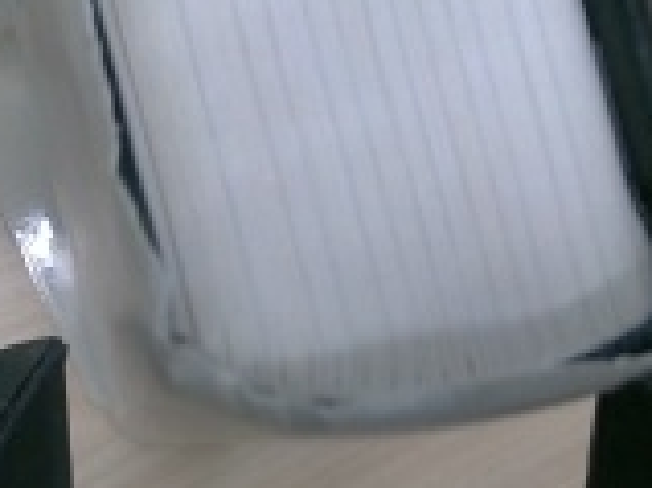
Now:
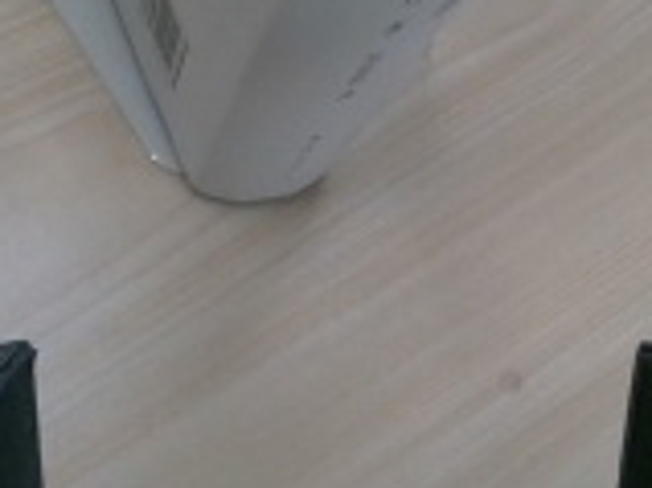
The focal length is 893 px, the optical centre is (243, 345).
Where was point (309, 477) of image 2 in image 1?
out of view
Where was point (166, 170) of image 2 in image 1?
[100, 406]
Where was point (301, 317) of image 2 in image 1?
out of view
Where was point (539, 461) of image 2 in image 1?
out of view
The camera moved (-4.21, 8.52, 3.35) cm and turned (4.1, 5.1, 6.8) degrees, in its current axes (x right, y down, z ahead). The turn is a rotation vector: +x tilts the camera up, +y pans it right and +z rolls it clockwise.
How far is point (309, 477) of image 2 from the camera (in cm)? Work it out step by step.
In image 1: out of view, so can't triangulate
Depth ≈ 21.2 cm
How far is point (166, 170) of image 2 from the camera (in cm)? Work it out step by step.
In image 1: (100, 406)
Lens distortion: small
Corrected for the turn = (100, 406) rotated by (-4.1, -5.1, -6.8) degrees = (28, 494)
Parallax in y = 494 - 170 = 324 px
Pixels from centre = 494 - 345 = 149 px
Depth = (focal length * move down - pixels from centre * move ahead) / parallax = (893 * 8.52 - 149 * 3.35) / 324 = (7608.36 - 499.15) / 324 = 7109.21 / 324 = 21.9 cm
